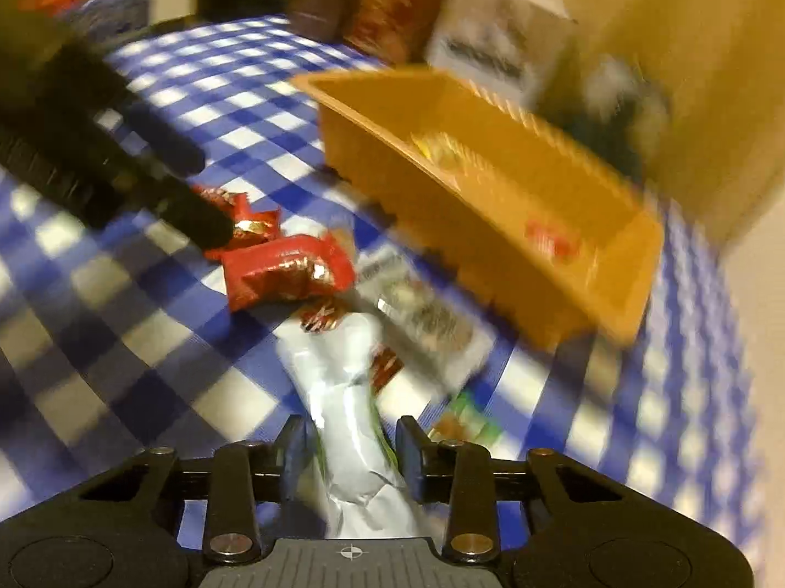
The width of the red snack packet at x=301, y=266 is 3.0 cm.
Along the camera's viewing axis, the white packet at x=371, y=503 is 12.2 cm out.
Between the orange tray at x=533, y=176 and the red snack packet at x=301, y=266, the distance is 27.2 cm.
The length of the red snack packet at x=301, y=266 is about 5.9 cm.
